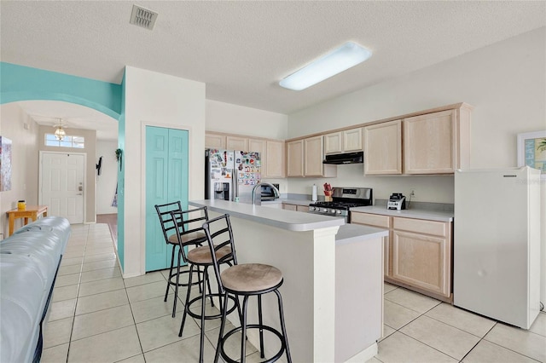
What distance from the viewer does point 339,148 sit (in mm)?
4254

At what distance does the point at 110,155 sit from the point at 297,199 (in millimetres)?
7656

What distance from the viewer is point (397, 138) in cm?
341

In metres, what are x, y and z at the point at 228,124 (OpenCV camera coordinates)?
(-0.87, -1.10, 5.04)

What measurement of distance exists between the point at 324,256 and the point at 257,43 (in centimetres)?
237

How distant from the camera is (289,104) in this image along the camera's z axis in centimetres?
504

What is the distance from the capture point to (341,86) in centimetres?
409

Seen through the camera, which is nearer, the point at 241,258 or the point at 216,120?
the point at 241,258

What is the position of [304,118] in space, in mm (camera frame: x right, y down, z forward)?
(662, -1315, 5367)

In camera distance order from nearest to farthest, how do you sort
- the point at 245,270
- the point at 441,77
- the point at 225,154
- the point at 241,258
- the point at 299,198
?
the point at 245,270
the point at 241,258
the point at 441,77
the point at 225,154
the point at 299,198

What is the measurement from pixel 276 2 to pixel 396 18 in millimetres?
1111

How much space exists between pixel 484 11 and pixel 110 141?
1044cm

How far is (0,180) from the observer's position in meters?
4.27

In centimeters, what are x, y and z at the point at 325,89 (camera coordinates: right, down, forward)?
(85, -151, 423)

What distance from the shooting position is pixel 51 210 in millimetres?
7016

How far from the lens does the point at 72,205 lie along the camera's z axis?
732 centimetres

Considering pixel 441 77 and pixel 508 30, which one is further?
pixel 441 77

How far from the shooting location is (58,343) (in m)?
2.01

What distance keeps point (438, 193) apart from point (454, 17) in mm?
1945

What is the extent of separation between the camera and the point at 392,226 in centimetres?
315

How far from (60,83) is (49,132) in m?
4.70

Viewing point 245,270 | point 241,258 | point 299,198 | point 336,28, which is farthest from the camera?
point 299,198

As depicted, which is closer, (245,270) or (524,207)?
(245,270)
